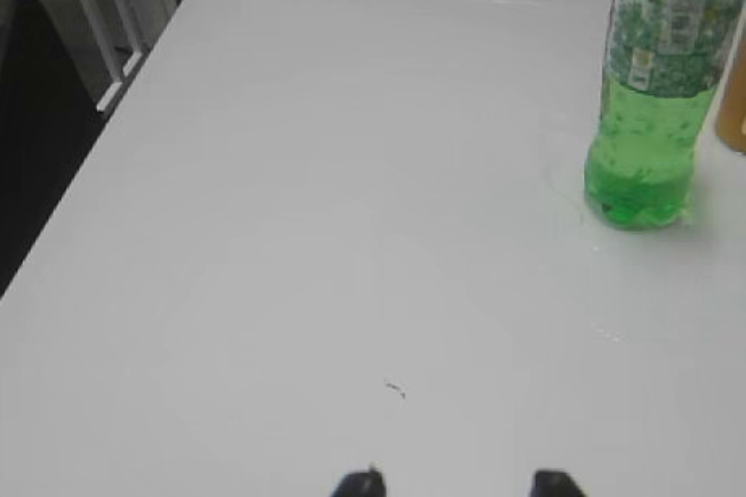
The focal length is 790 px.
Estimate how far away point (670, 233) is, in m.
0.465
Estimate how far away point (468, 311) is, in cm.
43.5
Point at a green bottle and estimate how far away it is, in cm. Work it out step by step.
Position in the image: (654, 93)
Edge pixels: (603, 75), (714, 96)
Span in the image = sqrt((714 - 603)^2 + (96 - 75)^2) = 113 px
Real span: about 5.5 cm
Distance from the camera = focal length * real span / span in the image = 790 * 5.5 / 113 = 38.5 cm
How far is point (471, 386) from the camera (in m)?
0.404
